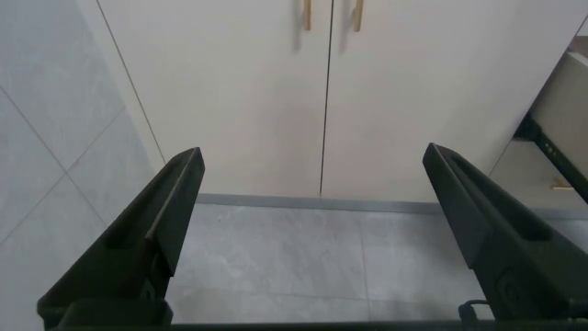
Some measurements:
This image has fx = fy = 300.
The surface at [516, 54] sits 19.9 in from the camera.
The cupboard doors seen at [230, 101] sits 23.8 in from the camera.
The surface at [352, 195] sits 31.2 in from the camera.
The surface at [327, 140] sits 26.1 in from the camera.
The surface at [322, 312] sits 28.2 in from the camera.
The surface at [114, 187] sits 23.6 in from the camera.
